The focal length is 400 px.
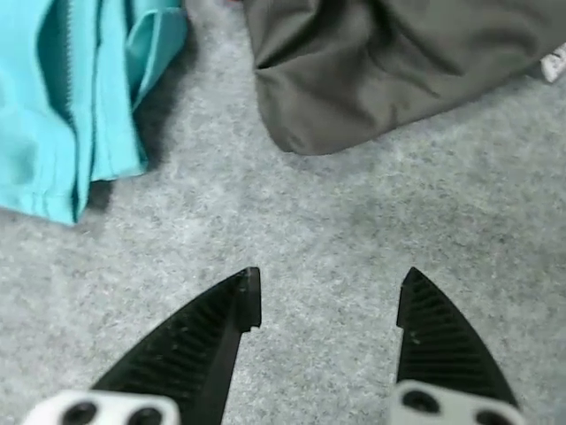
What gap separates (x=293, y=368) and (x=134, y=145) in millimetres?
127

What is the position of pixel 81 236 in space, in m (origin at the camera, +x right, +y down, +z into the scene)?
(-0.091, 0.013, 0.193)

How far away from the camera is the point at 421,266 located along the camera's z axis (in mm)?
187

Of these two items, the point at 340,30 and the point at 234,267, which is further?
the point at 234,267

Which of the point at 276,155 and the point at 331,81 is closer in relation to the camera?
the point at 331,81

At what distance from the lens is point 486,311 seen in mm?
188

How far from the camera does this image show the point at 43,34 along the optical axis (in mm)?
161

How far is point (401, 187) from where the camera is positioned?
0.604ft

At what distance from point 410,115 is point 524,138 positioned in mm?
57

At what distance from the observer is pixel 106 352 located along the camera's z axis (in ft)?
0.647

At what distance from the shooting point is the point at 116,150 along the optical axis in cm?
17.5

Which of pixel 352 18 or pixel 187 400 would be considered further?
pixel 352 18

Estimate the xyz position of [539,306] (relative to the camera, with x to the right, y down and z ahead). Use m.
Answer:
(0.124, 0.046, 0.188)

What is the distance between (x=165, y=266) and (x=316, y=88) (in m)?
0.107

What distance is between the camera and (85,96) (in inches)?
6.87

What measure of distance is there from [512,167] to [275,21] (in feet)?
0.401

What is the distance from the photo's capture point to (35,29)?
0.158 m
